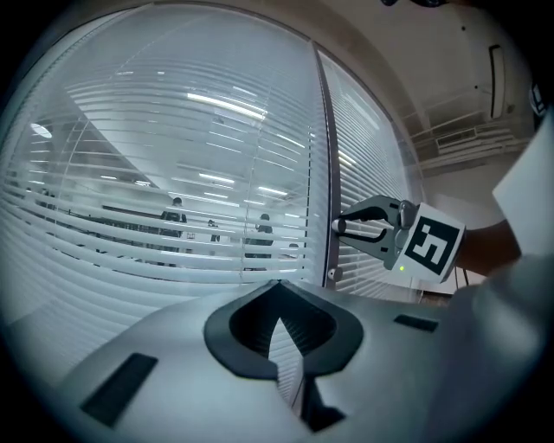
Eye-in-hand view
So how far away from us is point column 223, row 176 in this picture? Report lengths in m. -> 0.185
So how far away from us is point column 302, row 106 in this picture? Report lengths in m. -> 0.268
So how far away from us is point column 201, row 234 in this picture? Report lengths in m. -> 0.165
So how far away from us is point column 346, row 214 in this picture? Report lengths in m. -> 0.236
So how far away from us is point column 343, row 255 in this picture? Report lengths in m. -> 0.284
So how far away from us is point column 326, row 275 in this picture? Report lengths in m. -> 0.236
